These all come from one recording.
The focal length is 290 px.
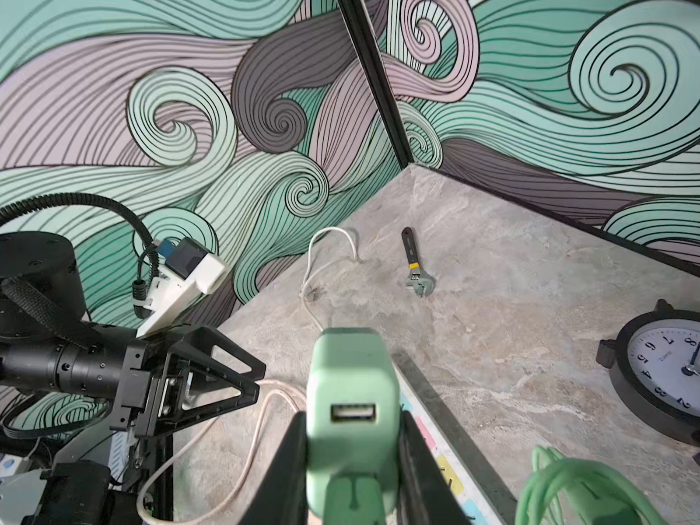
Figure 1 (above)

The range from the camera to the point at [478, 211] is 53 cm.
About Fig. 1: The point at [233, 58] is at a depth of 52 cm.
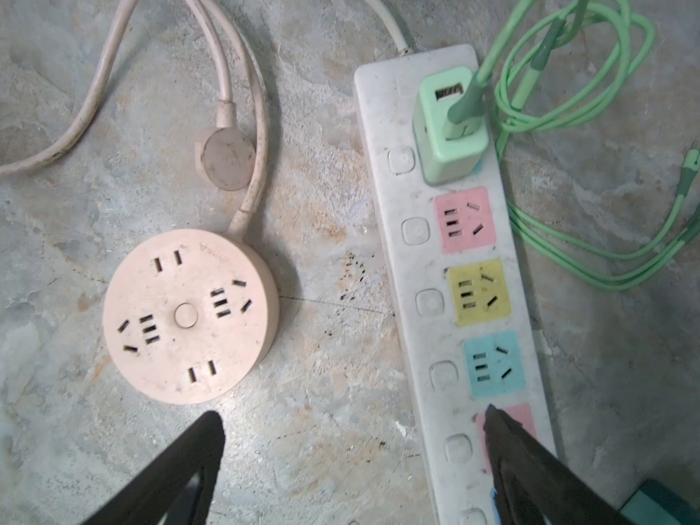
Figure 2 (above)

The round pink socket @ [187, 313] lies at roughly 18 cm from the camera.
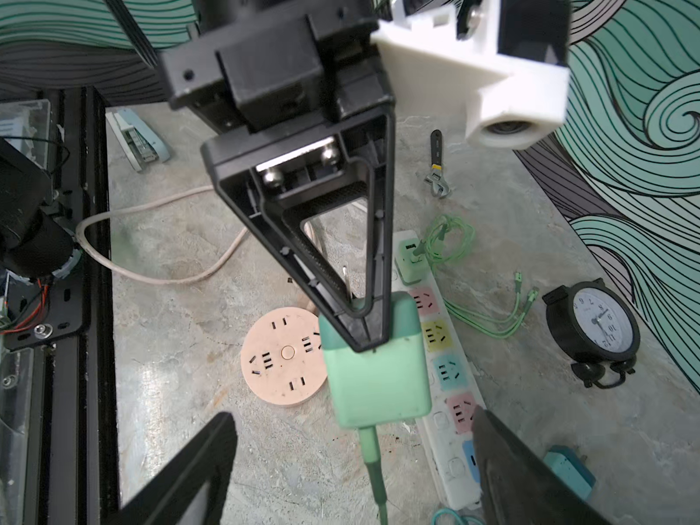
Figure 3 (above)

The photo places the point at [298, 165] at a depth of 10 cm.
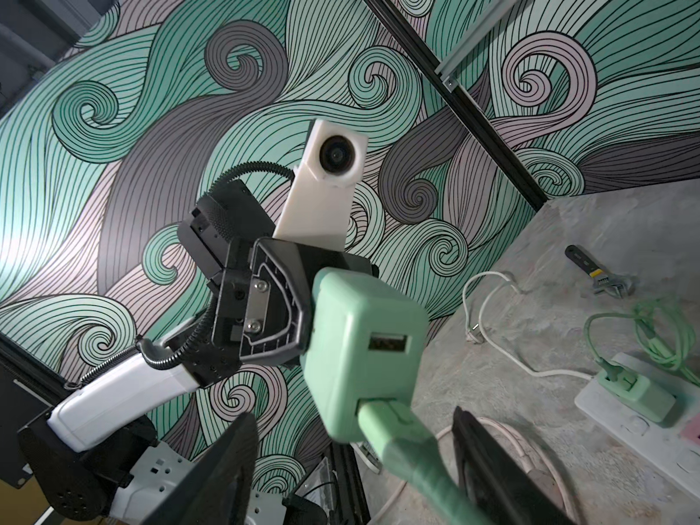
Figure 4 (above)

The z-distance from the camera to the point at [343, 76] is 67 cm.
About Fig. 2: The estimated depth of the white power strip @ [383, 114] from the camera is 18 cm.
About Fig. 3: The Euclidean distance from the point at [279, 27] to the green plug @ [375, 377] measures 11 cm.
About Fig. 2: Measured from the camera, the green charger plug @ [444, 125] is 13 cm away.
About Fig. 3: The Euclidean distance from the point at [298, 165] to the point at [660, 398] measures 58 cm.
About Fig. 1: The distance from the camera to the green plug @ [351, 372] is 8 cm.
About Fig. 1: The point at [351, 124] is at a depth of 67 cm.
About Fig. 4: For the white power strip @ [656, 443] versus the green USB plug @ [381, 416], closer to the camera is the green USB plug.
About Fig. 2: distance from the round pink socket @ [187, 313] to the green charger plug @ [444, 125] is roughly 17 cm
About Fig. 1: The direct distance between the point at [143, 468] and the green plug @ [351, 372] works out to 62 cm.
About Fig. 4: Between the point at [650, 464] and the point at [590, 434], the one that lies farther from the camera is the point at [590, 434].
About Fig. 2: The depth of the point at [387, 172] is 18 cm.
